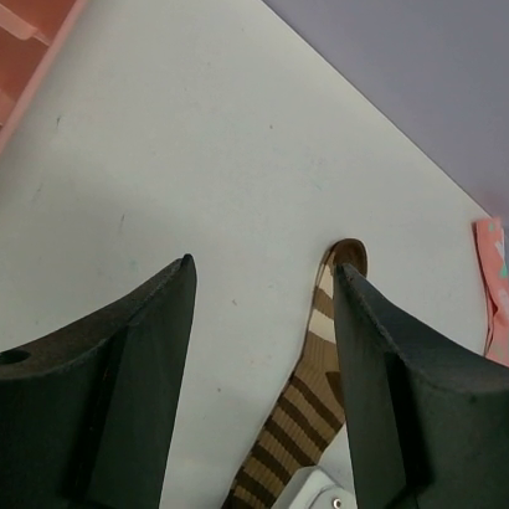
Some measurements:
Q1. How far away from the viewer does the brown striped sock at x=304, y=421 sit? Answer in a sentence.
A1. That's 46.6 cm.

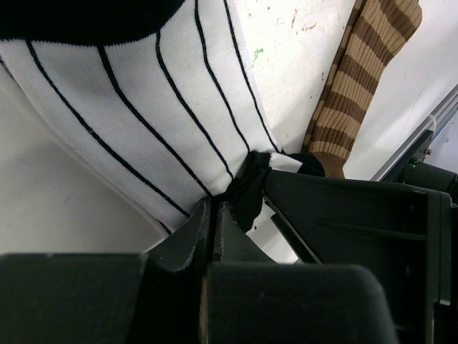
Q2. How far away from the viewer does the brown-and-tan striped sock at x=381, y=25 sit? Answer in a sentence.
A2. That's 20.1 cm.

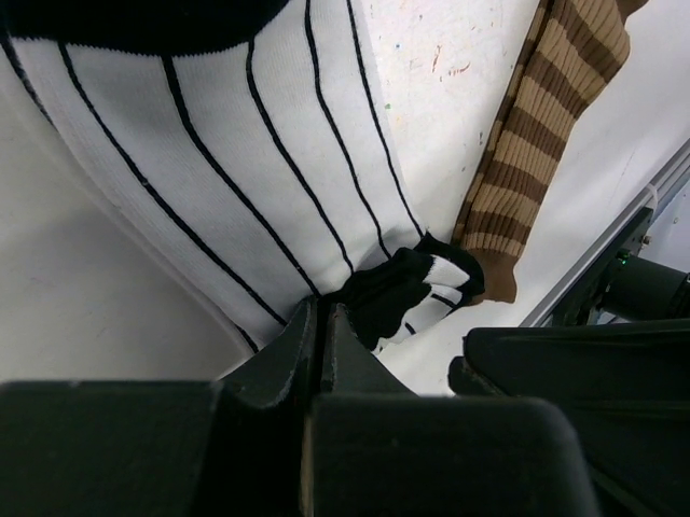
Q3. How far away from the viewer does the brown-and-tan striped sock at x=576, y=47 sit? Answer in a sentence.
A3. That's 20.0 cm.

